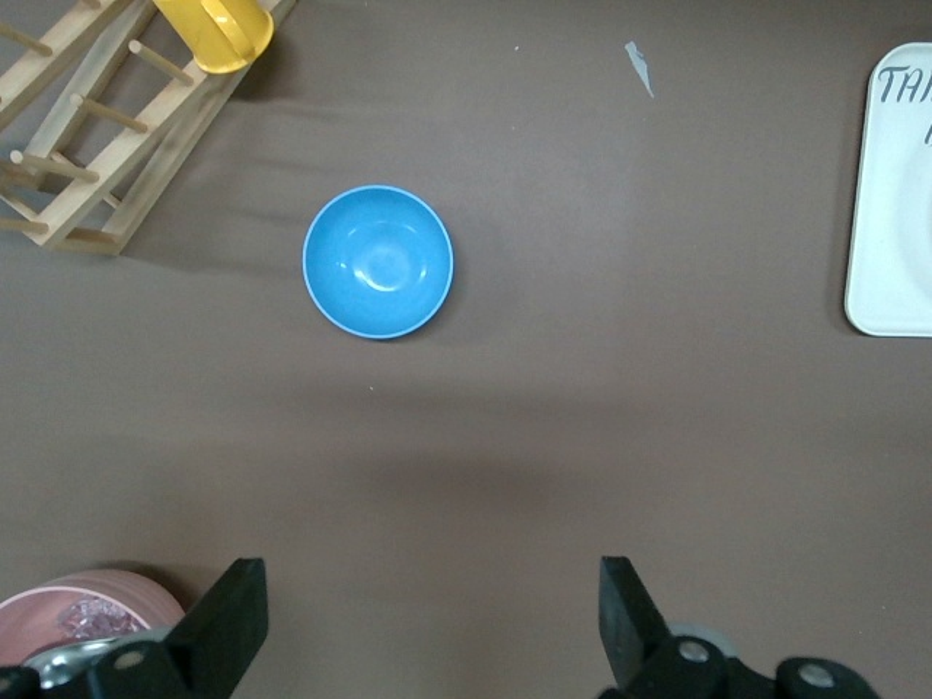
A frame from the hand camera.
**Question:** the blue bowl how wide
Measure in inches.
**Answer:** 5.3

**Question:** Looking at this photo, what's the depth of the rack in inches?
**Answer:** 18.8

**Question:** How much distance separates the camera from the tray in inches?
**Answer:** 21.1

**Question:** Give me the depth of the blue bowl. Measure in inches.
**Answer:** 21.2

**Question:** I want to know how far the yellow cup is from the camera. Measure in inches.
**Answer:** 17.3

